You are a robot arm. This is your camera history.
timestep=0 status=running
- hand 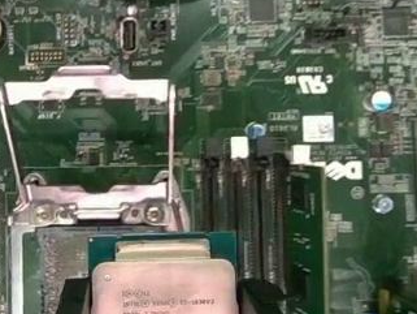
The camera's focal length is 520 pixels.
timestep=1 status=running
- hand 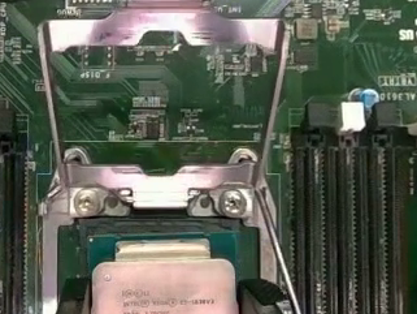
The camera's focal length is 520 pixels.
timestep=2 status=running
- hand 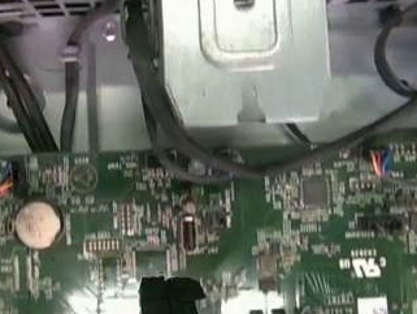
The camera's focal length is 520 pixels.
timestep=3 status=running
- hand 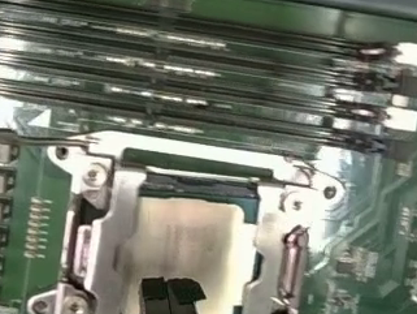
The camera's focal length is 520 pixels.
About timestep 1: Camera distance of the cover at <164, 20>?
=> It's 17.0 cm away.
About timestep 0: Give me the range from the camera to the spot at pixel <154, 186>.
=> It's roughly 21.8 cm from the lens.
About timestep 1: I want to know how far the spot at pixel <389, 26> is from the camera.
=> The spot at pixel <389, 26> sits about 17.9 cm away.
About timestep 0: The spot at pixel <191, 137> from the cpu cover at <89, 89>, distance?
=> That's roughly 4.9 cm.
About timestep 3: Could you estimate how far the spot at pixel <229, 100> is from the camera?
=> Close to 17.9 cm.
